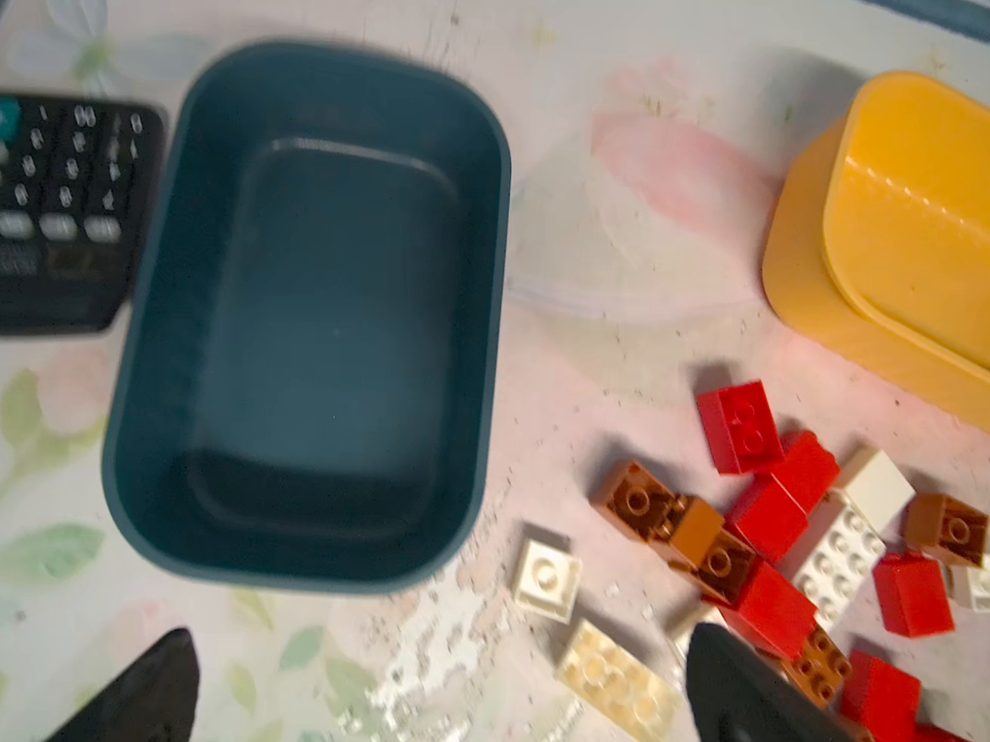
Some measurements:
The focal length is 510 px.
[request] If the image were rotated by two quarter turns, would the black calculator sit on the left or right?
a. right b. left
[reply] a.
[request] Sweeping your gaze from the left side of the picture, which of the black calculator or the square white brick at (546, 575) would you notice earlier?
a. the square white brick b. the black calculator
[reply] b.
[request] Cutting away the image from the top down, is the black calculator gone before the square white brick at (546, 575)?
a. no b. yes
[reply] b.
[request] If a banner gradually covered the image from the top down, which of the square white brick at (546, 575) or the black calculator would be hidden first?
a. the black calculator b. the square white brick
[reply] a.
